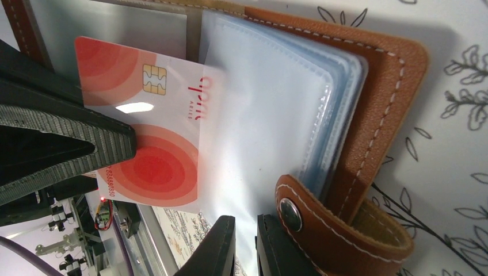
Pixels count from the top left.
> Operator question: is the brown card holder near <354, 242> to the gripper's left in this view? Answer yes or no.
no
